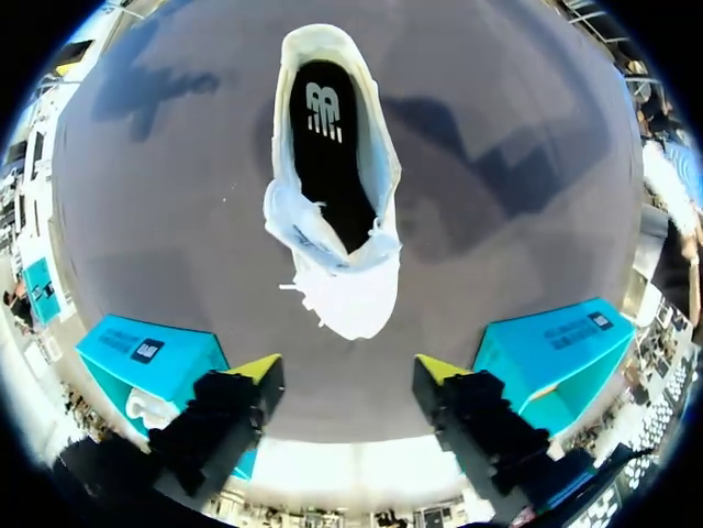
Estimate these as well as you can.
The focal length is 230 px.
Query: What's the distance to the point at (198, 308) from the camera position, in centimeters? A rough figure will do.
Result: 29 centimeters
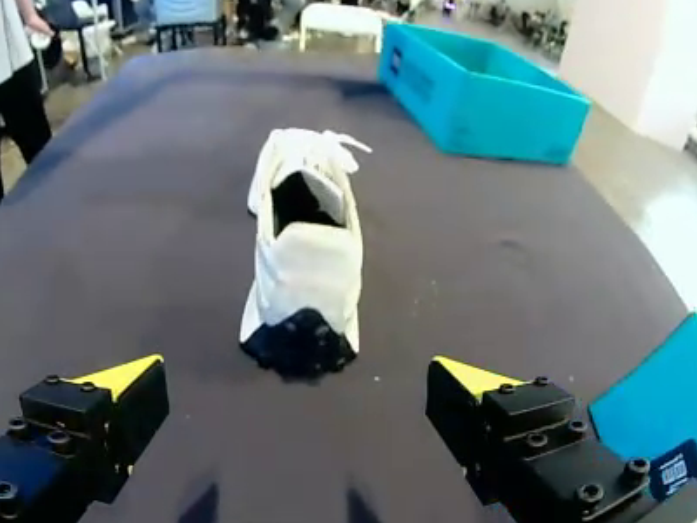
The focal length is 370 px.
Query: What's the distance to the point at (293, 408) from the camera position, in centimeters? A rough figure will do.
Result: 25 centimeters
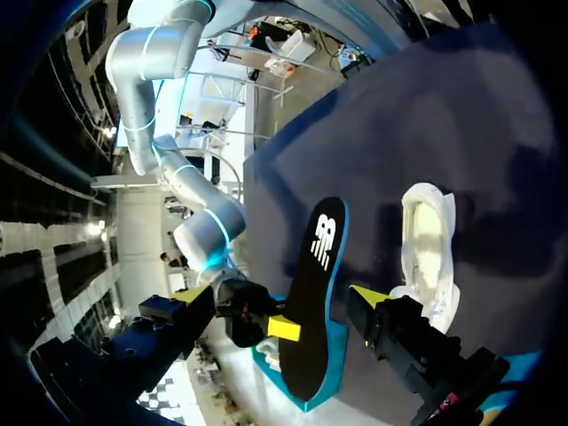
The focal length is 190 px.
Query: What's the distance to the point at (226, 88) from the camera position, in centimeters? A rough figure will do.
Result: 266 centimeters
